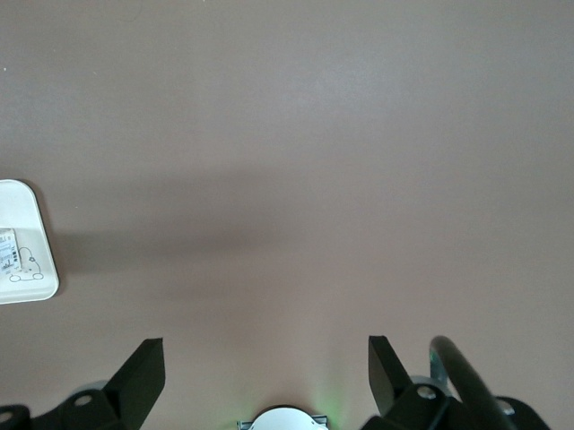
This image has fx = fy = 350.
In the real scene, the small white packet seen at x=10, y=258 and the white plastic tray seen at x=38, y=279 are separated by 0.060 m, point to point.
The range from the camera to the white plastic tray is 0.620 m.
